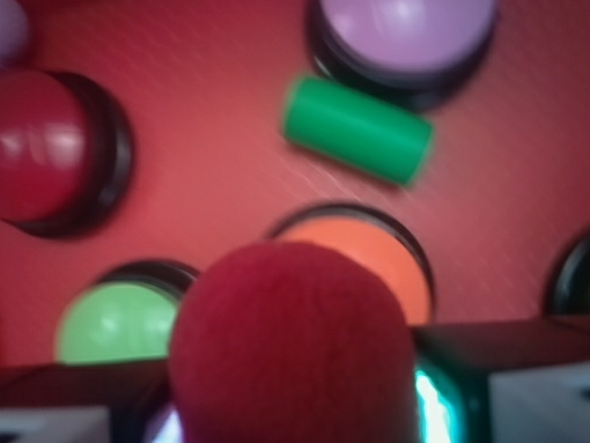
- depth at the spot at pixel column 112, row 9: 199 mm
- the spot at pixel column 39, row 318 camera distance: 198 mm
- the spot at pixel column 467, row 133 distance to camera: 178 mm
